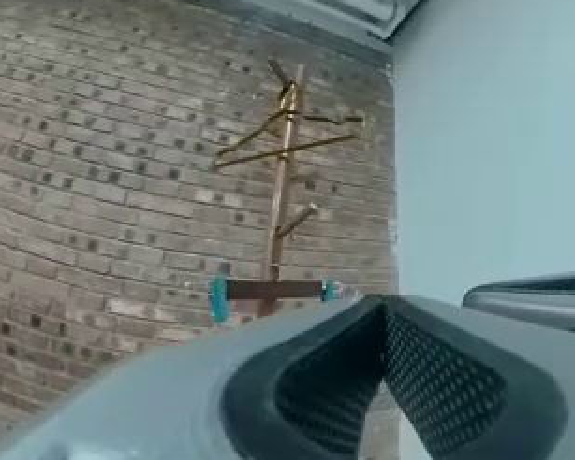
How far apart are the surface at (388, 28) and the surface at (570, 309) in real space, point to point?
around 1521 mm
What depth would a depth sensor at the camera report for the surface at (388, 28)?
around 1114 mm
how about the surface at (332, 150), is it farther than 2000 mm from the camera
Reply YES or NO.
NO
